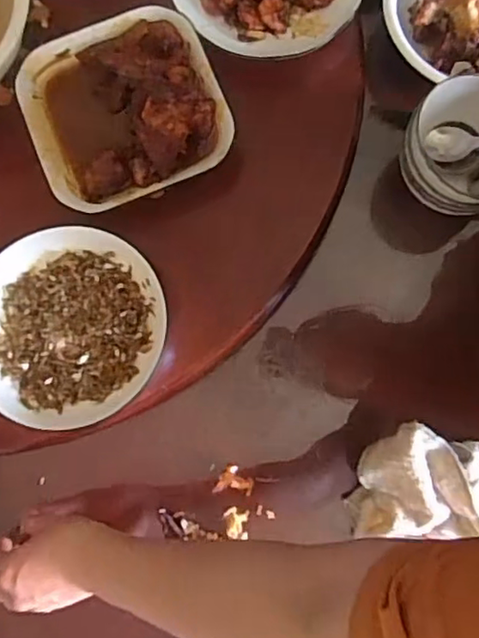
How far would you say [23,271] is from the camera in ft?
1.85

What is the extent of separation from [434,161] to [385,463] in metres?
0.27

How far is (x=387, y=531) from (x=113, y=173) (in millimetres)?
395

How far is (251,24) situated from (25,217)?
1.108 feet

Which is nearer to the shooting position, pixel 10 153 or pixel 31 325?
pixel 31 325

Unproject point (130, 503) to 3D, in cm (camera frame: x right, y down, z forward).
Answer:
(-11.1, 18.6, 65.7)

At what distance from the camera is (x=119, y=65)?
0.54 meters

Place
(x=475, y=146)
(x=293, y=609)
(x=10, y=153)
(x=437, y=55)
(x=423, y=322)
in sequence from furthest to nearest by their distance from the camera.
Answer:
(x=423, y=322), (x=10, y=153), (x=437, y=55), (x=475, y=146), (x=293, y=609)

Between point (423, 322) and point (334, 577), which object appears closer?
point (334, 577)

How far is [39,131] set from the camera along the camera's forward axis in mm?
547

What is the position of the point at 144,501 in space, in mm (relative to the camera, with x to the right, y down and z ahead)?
(-97, 185, 664)

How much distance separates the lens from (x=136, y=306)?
21.60 inches

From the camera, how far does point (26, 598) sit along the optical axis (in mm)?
519

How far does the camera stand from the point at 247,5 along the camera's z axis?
1.812 feet

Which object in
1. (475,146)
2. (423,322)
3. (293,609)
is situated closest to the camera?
(293,609)

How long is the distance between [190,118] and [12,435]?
12.80 inches

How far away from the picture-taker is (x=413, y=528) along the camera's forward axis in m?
0.53

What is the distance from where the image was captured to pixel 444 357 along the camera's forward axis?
102.1 centimetres

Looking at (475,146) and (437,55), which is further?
(437,55)

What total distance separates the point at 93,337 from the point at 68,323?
0.095 ft

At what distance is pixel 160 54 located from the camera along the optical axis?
543 mm

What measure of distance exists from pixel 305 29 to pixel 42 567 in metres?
0.53

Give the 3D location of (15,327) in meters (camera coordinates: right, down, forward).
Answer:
(-0.201, 0.005, 0.560)
